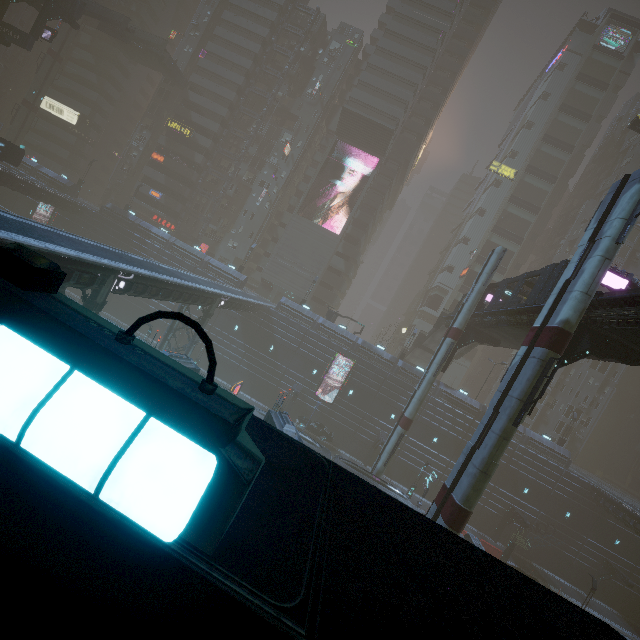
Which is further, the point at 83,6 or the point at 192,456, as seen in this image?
the point at 83,6

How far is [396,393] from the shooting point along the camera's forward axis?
41.5 meters

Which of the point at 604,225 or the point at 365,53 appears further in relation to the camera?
the point at 365,53

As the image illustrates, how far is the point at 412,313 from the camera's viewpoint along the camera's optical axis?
2832 inches

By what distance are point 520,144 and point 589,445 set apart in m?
61.6

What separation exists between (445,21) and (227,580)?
70837 mm

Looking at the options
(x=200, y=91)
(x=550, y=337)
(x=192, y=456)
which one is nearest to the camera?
(x=192, y=456)

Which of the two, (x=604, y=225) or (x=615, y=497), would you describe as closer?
(x=604, y=225)

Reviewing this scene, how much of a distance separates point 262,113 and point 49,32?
92.5 ft

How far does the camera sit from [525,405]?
45.4ft

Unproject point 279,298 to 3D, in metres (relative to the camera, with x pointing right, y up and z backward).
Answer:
(-6.95, 3.69, -54.91)

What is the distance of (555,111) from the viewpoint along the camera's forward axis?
56094mm

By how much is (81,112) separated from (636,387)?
118164 mm

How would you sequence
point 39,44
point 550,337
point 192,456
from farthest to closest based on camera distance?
1. point 39,44
2. point 550,337
3. point 192,456

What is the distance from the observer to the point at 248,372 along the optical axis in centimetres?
4350

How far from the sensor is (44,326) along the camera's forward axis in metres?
1.00

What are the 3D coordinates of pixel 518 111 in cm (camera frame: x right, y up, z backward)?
(4742, 4980, -7644)

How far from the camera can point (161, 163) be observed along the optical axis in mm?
55719

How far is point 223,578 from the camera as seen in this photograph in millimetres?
936

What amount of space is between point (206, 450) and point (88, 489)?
0.34 m

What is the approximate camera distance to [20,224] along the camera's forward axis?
1346 centimetres

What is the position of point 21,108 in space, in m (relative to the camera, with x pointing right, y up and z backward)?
(-47.75, 33.83, -51.19)

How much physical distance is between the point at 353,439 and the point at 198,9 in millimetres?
77553
